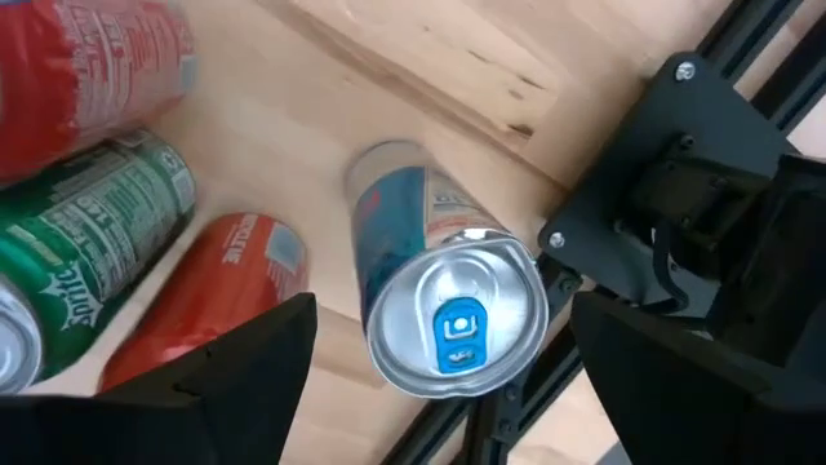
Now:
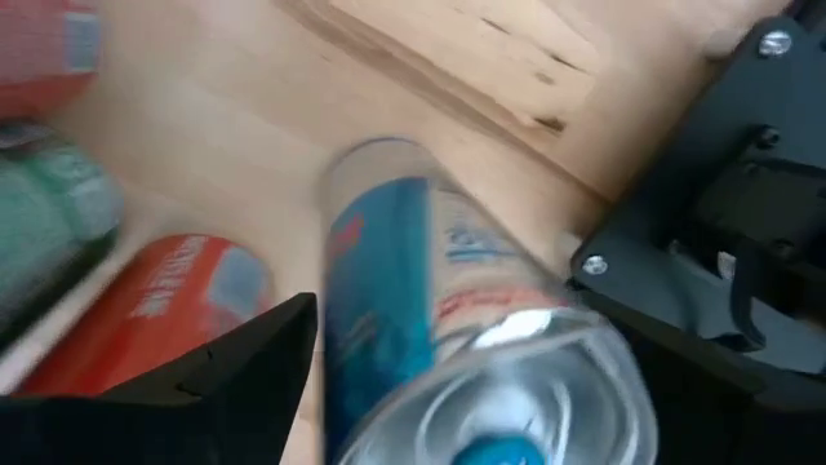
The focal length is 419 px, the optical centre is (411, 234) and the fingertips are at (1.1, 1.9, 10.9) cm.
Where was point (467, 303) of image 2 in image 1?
[442, 225]
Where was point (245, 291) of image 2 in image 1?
[292, 254]
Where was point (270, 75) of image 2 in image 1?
[307, 92]
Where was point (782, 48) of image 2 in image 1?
[690, 75]
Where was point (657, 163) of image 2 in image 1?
[602, 160]
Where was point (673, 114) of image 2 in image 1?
[614, 121]
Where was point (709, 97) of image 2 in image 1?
[638, 109]
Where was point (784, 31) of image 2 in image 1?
[690, 62]
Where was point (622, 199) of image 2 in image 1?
[576, 187]
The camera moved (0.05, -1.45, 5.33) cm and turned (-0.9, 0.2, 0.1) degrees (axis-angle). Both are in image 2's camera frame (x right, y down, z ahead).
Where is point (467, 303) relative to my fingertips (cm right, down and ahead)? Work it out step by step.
Match in image 1: (442, 225)
Lens distortion: small
With the camera's turn undone = (442, 225) rotated by (0.9, -0.2, -0.1) degrees = (441, 218)
Disparity in y = 218 − 303 = -85 px
Pixels from centre = 218 − 234 = -16 px
Depth = (focal length × move down − pixels from centre × move ahead) ÷ disparity = (419 × (-1.45) − (-16) × 5.33) ÷ (-85) = (-607.55 − (-85.28)) ÷ (-85) = -522.27 ÷ (-85) = 6.1 cm
Right of the camera = (x − centre x) × depth ÷ focal length = (467 − 411) × 6.1 ÷ 419 = 0.8 cm
Down from the camera = (y − centre y) × depth ÷ focal length = (303 − 234) × 6.1 ÷ 419 = 1.0 cm
From the fingertips = (right, down, depth) − fingertips = (0.8, 1.0, 6.1) − (1.1, 1.9, 10.9) = (-0.3, -0.9, -4.8) cm
Between the fingers? no
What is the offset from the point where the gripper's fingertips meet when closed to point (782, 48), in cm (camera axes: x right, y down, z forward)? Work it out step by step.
Match in image 1: (690, 75)
Lens distortion: small
With the camera's turn undone = (690, 75) rotated by (0.9, -0.2, -0.1) degrees = (689, 67)
Disparity in x = 689 − 782 = -93 px
Pixels from centre = 689 − 411 = 278 px
Depth = (focal length × move right − pixels from centre × move ahead) ÷ disparity = (419 × 0.05 − 278 × 5.33) ÷ (-93) = (20.95 − 1481.74) ÷ (-93) = -1460.79 ÷ (-93) = 15.7 cm
Right of the camera ≈ 14.1 cm
Down from the camera ≈ -7.1 cm
From the fingertips = (right, down, depth) − fingertips = (14.1, -7.1, 15.7) − (1.1, 1.9, 10.9) = (13.0, -9.0, 4.8) cm
Between the fingers? no
